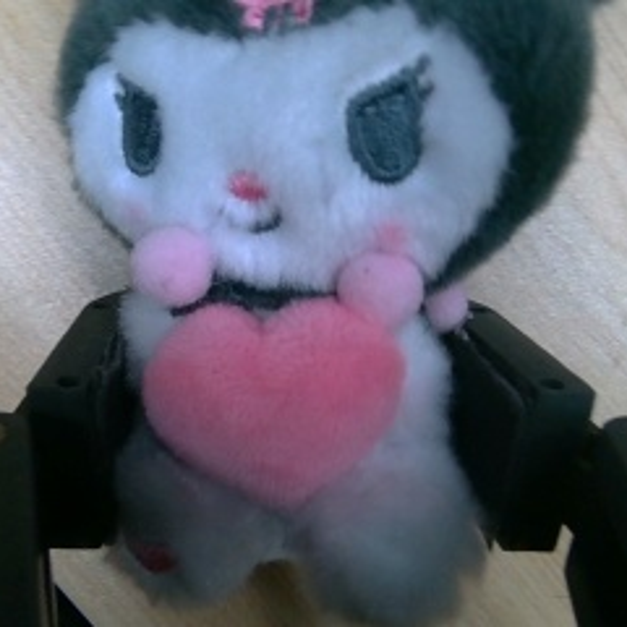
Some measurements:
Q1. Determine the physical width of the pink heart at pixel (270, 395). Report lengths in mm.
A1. It measures about 30 mm.

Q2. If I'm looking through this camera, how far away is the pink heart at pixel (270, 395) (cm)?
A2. 7.2 cm, roughly.

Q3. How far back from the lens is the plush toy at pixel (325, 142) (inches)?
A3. About 2.7 in from the camera.

